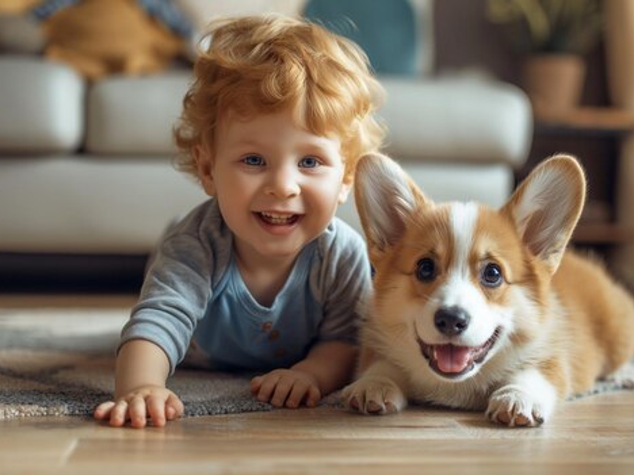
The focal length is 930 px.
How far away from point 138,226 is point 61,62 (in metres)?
0.53

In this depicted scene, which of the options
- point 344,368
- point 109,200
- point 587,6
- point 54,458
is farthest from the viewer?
point 587,6

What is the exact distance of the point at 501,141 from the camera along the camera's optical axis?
2569 millimetres

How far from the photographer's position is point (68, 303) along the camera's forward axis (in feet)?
8.21

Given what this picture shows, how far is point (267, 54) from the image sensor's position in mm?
1309

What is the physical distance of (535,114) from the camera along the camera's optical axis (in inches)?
129

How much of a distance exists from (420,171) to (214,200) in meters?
1.22

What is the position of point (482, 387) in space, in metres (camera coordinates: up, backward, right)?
(-0.20, -1.20, 0.22)

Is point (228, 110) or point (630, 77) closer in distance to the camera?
point (228, 110)

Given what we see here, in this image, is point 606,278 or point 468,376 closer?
point 468,376

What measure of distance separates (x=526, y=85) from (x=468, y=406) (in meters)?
2.54

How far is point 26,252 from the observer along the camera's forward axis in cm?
252

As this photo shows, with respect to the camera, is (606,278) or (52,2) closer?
(606,278)

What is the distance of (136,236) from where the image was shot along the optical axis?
248 centimetres

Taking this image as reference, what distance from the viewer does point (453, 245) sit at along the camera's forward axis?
3.70 feet

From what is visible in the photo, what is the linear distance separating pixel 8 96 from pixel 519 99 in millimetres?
1403

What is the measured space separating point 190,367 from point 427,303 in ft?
1.79

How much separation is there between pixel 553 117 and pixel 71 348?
6.88 ft

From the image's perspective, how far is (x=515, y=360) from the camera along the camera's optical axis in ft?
3.93

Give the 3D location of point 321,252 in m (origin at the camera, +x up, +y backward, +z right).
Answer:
(-0.02, -1.39, 0.01)

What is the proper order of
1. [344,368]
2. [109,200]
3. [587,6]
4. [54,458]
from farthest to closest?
[587,6] > [109,200] > [344,368] > [54,458]

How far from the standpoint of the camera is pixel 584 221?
3.22 metres

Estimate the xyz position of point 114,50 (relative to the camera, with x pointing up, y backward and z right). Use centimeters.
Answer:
(56, -279, -60)
